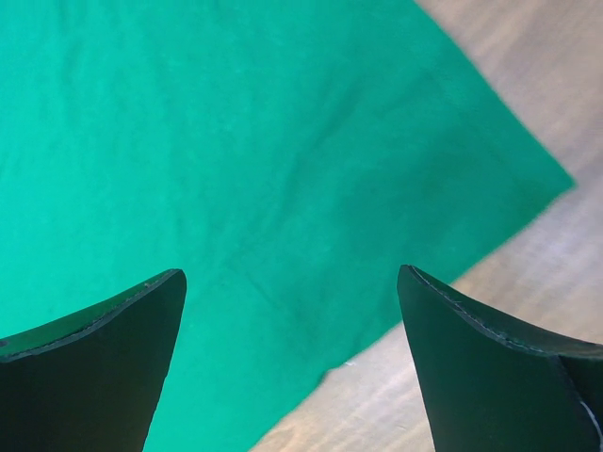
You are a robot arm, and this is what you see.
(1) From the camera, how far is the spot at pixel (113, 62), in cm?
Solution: 27.9 centimetres.
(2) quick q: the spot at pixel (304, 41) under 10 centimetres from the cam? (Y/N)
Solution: N.
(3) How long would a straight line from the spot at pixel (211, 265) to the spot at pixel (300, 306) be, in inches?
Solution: 2.8 inches.
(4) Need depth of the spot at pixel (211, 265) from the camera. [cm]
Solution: 26.6 centimetres.
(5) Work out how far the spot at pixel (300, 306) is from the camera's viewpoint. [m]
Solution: 0.243 metres.
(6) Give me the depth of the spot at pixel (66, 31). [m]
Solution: 0.293 metres.
